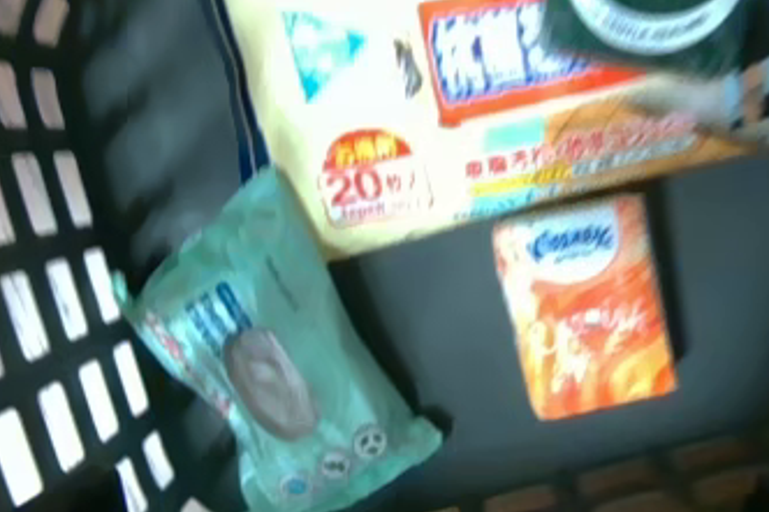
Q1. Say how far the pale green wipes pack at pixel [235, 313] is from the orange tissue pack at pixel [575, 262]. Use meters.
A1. About 0.122 meters.

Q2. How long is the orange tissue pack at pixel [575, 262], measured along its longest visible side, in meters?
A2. About 0.075 meters.

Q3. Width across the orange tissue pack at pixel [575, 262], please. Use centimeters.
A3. About 5.3 centimeters.

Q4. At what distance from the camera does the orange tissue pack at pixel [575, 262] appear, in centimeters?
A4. About 27.3 centimeters.

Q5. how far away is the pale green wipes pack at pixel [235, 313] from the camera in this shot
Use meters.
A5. About 0.257 meters.

